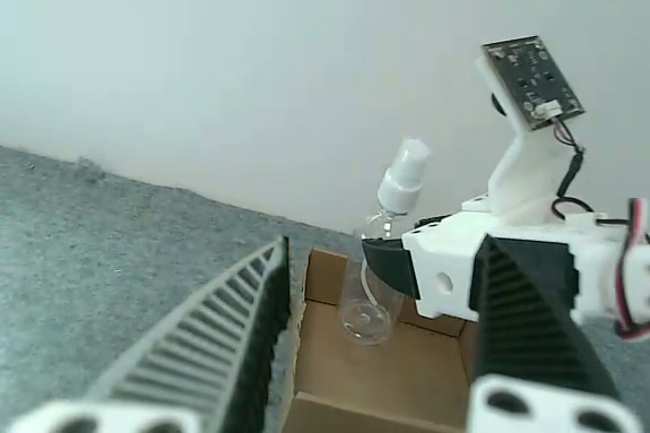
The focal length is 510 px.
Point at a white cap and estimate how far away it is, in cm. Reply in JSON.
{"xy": [400, 187], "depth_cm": 29.0}
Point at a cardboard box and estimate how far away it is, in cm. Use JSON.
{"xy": [405, 384], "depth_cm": 40.7}
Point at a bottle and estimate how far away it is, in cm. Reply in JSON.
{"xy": [370, 305], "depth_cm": 33.0}
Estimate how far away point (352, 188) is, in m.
0.567
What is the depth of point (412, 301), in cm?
45.9
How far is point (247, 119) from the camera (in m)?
0.532
